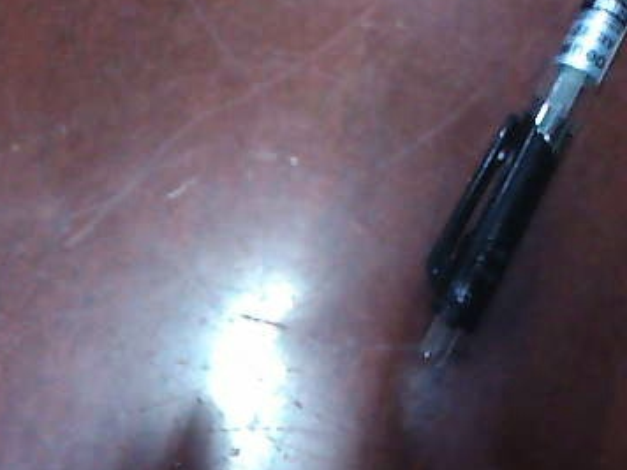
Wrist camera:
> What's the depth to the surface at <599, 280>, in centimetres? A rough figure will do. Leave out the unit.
17
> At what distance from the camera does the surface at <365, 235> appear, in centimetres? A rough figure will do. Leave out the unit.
18
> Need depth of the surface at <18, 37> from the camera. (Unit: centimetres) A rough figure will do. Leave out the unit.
19
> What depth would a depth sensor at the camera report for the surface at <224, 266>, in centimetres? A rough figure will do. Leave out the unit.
18
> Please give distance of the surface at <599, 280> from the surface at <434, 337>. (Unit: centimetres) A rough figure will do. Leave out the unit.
4
